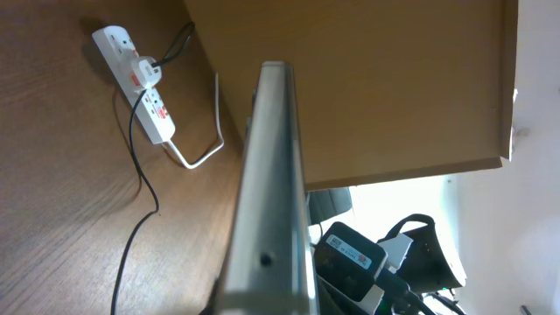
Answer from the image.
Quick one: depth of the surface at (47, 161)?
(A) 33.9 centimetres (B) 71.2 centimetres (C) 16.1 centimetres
A
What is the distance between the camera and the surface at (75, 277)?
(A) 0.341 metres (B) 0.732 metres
A
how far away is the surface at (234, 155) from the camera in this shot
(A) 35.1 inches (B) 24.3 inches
A
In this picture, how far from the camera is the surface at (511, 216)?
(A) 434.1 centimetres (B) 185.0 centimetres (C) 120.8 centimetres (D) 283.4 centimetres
D
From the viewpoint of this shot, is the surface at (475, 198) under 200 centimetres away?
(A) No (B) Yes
A
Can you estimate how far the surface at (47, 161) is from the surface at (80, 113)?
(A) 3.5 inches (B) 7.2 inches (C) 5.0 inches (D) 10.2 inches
A
